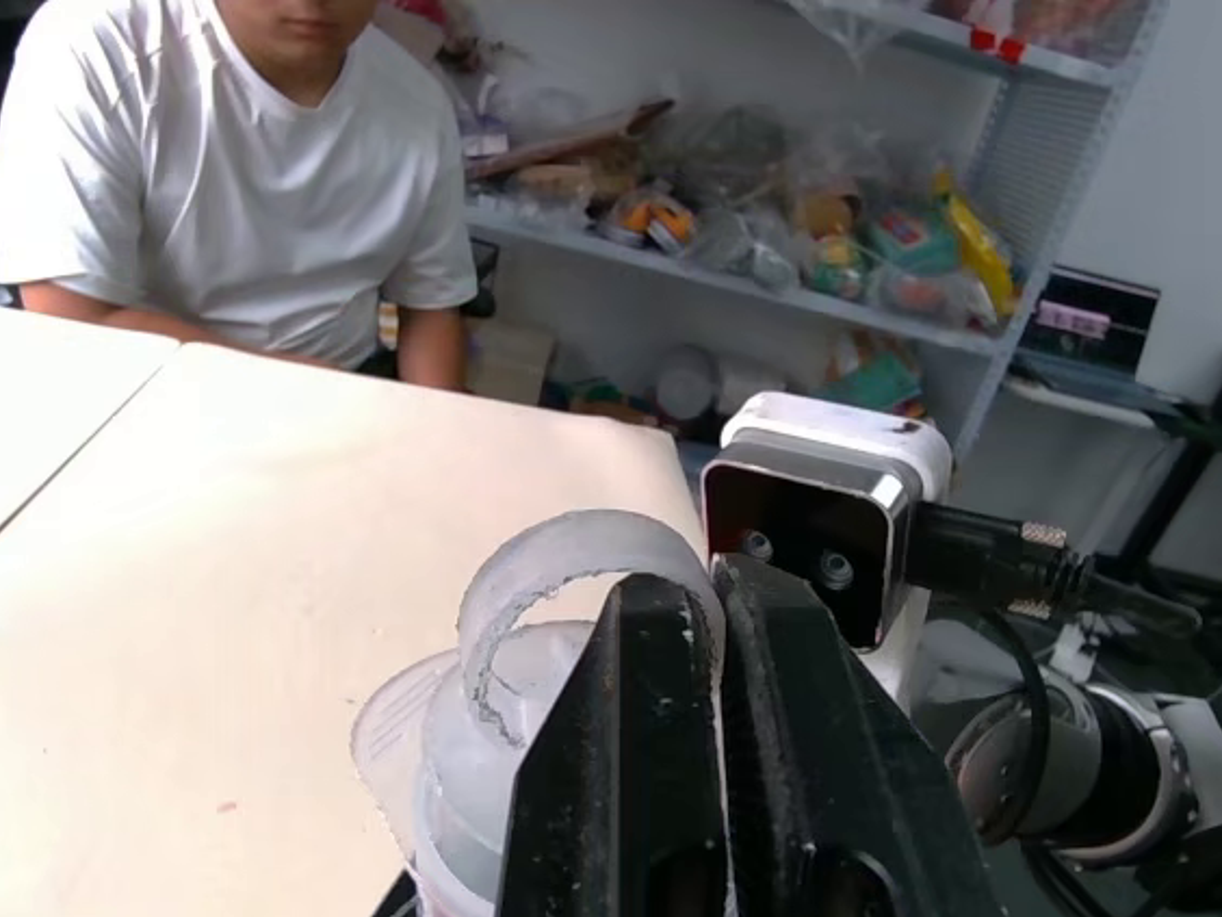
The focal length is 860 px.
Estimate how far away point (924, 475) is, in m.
0.194
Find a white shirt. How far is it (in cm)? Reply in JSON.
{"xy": [226, 161], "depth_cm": 83.2}
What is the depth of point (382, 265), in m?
0.994
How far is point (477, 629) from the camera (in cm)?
9.6
